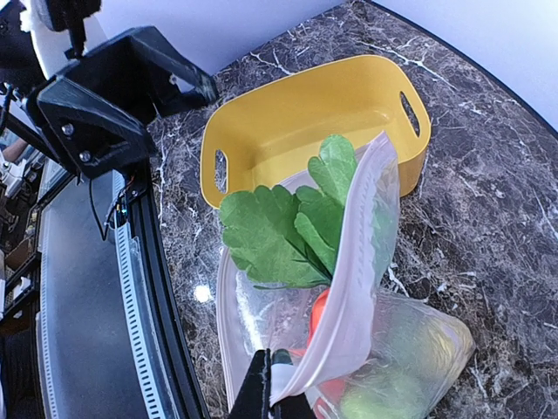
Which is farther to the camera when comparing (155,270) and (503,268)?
(155,270)

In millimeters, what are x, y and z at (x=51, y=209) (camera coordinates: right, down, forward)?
(-741, -3, 826)

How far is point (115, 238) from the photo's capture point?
612mm

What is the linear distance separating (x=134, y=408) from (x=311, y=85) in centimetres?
63.4

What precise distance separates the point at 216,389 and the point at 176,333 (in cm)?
12.1

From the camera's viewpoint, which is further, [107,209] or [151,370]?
[107,209]

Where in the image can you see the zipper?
[357,253]

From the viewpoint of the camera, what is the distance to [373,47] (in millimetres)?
559

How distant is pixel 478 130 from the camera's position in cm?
39.4

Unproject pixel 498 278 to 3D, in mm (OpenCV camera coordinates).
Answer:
(295, 89, 303)

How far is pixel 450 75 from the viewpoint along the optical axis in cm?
45.4

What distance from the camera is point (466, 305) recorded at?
30.9 cm

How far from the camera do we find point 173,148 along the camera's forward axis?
2.164 ft

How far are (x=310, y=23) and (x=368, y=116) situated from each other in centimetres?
40.3

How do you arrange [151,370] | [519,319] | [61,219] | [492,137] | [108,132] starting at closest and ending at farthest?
[108,132]
[519,319]
[492,137]
[151,370]
[61,219]

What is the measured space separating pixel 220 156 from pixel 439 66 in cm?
47.0

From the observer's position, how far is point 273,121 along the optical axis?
50.1 cm

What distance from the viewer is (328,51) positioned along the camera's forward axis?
1.984ft
